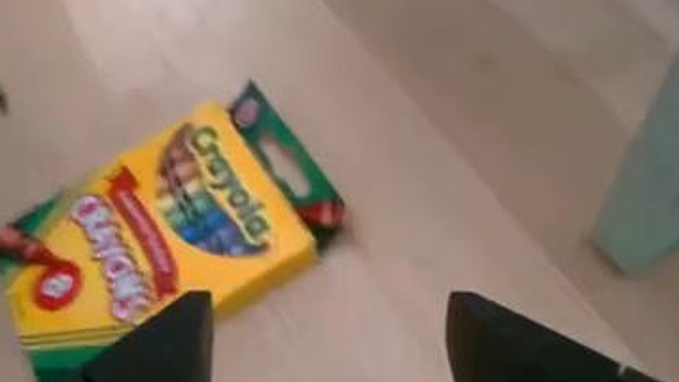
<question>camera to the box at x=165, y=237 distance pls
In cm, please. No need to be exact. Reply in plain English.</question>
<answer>I'd say 20cm.</answer>
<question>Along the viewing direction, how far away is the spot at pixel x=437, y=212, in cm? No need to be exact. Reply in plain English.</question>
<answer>That's 20cm.</answer>
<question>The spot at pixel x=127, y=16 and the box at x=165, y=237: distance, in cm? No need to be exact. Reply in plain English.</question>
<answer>~12cm</answer>
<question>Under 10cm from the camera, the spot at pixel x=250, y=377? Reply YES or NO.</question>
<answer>NO</answer>
